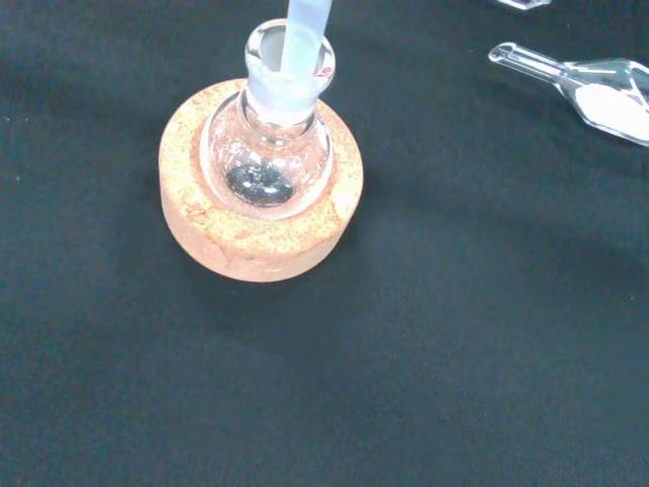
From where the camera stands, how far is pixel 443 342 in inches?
10.04

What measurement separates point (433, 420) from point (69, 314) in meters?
0.142

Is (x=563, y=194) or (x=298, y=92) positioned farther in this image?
(x=563, y=194)

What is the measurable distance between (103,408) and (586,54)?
0.303 meters

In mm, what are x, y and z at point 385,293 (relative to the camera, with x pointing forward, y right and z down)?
(258, 24, 21)

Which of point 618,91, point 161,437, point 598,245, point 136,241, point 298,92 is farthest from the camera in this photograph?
point 618,91

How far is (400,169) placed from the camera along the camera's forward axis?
285 mm

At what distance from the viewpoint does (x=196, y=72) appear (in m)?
0.281

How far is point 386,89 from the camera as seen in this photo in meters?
0.303

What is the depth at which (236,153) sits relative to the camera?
0.226 m

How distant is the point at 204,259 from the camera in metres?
0.238

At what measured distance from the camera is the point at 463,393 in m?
0.248

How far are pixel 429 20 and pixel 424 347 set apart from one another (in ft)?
0.583

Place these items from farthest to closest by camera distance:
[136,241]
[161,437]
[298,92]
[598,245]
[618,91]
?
[618,91], [598,245], [136,241], [161,437], [298,92]

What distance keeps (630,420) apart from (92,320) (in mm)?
218

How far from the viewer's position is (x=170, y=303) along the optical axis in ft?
0.773

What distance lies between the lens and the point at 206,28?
0.959 feet

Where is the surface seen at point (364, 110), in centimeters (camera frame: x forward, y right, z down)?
(29.5, 1.8, -6.4)

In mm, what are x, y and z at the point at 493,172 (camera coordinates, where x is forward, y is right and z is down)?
(297, 79, -34)

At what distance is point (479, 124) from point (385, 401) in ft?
0.483

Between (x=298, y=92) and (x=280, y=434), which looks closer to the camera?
(x=298, y=92)

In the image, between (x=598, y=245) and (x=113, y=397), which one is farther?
(x=598, y=245)

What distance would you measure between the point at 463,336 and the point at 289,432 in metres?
0.083
